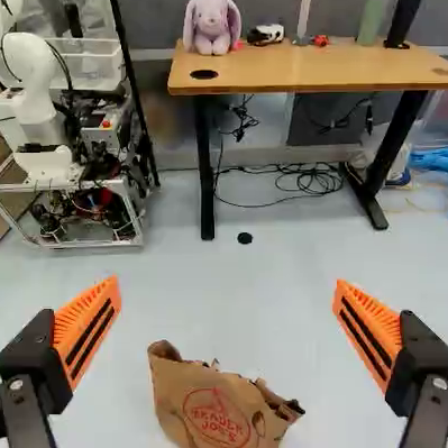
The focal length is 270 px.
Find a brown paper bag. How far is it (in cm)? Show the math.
Pixel: (218, 417)
Opposite edges: (149, 372), (278, 446)
Size in the image = √((278 - 149)² + (446 - 372)²) = 149 px
Actual size ≈ 34.5 cm
Distance from the camera = focal length · actual size / size in the image = 270 · 34.5 / 149 = 62.5 cm
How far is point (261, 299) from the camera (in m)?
1.088
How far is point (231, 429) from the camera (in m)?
0.671
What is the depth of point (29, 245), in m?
1.265
